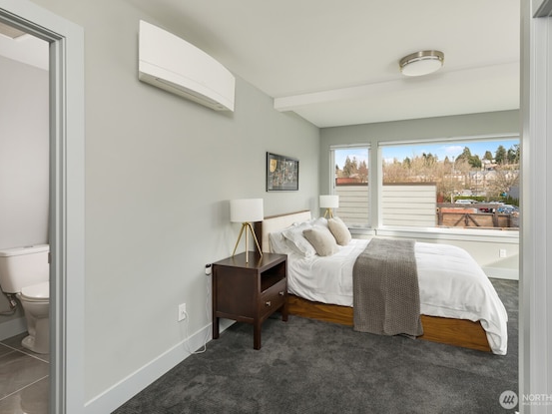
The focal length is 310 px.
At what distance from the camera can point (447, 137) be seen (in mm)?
4934

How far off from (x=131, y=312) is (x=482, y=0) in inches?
119

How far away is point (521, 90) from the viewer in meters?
1.38

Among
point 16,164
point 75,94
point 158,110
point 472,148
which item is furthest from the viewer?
point 472,148

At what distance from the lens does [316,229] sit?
11.7 ft

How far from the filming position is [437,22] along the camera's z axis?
2.28 m

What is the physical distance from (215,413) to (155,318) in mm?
754

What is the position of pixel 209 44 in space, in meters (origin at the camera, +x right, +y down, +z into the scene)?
(-0.55, -1.33, 2.52)

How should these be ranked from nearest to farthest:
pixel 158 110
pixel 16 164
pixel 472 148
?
pixel 158 110 → pixel 16 164 → pixel 472 148

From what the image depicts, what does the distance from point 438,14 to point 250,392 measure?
287cm

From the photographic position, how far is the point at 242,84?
3253mm

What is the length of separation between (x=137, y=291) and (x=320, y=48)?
7.87 feet

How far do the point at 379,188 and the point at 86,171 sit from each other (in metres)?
4.73

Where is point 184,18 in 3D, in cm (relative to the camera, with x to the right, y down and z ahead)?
(-65, -133, 217)

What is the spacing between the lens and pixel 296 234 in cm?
344

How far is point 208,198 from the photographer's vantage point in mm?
2755

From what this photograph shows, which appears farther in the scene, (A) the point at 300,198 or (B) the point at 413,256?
(A) the point at 300,198

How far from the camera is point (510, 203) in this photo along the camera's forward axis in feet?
15.5

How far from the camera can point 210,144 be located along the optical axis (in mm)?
2756

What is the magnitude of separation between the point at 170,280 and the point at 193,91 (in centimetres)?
143

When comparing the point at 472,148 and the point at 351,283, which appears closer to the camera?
the point at 351,283

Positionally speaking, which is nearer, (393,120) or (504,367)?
(504,367)

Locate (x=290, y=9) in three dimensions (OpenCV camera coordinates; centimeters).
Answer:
(10, -133, 209)
